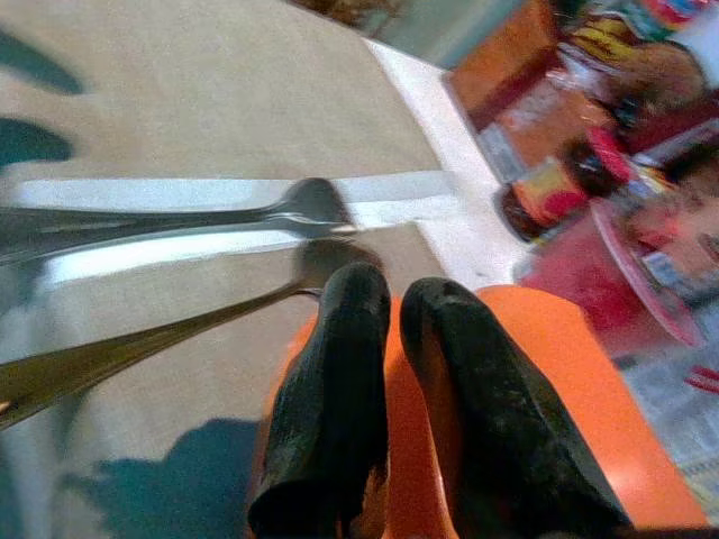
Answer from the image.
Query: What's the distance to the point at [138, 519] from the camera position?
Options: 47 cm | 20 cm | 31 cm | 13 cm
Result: 13 cm
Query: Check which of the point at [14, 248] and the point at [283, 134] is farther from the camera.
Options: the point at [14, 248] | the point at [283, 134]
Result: the point at [283, 134]
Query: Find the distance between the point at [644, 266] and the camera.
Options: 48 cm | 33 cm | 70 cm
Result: 33 cm
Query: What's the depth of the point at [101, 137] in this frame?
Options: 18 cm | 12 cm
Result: 18 cm
